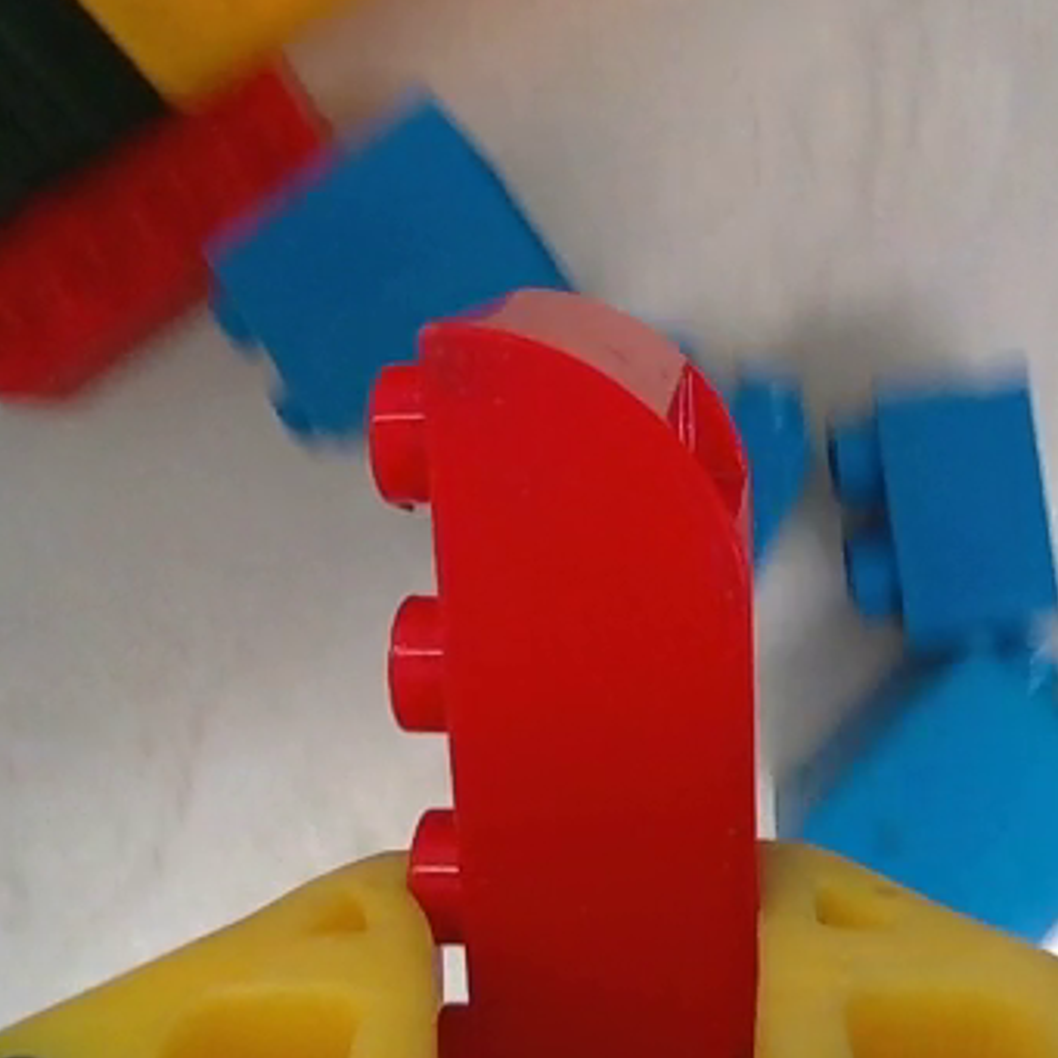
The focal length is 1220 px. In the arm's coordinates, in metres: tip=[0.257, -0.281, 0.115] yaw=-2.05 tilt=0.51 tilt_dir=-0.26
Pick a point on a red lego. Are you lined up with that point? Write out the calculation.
Red lego: at (575, 659)
Going straight down, the gripper lands at: (597, 930)
Gap right in the image ≈ 0.002 m
Gap up in the image ≈ 0.024 m
Image right, in the arm's axes = (cos(yaw), sin(yaw)) = (cos(-2.05), sin(-2.05)) = (-0.461, -0.887)
Image up, in the arm's axes = (-sin(yaw), cos(yaw)) = (0.887, -0.461)
Move = gap right × image right + gap up × image up = 0.002 × (-0.461, -0.887) + 0.024 × (0.887, -0.461) = (0.020, -0.013) m
Target = tip + move = (0.257, -0.281) + (0.020, -0.013) = (0.277, -0.294) m
Distance to move = √(0.020² + (-0.013)²) = 0.024 m
Lined up (within 0.02 m)? 0.024 ≥ 0.02, so no
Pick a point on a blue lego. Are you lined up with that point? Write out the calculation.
Blue lego: at (407, 234)
Going straight down, the gripper lands at: (597, 930)
Gap right in the image ≈ -0.032 m
Gap up in the image ≈ 0.070 m
Image right, in the arm's axes = (cos(yaw), sin(yaw)) = (cos(-2.05), sin(-2.05)) = (-0.461, -0.887)
Image up, in the arm's axes = (-sin(yaw), cos(yaw)) = (0.887, -0.461)
Move = gap right × image right + gap up × image up = -0.032 × (-0.461, -0.887) + 0.070 × (0.887, -0.461) = (0.077, -0.004) m
Target = tip + move = (0.257, -0.281) + (0.077, -0.004) = (0.334, -0.285) m
Distance to move = √(0.077² + (-0.004)²) = 0.077 m
Lined up (within 0.02 m)? 0.077 ≥ 0.02, so no
